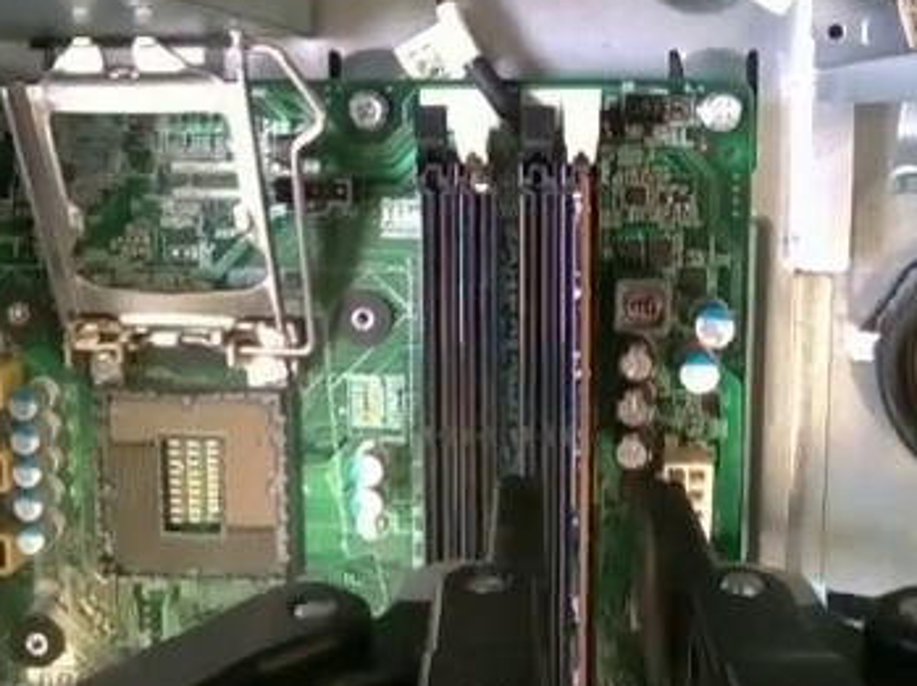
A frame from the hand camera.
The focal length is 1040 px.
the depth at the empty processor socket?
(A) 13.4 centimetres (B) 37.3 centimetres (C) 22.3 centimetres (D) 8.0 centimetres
C
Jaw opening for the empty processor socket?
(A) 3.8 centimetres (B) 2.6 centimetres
A
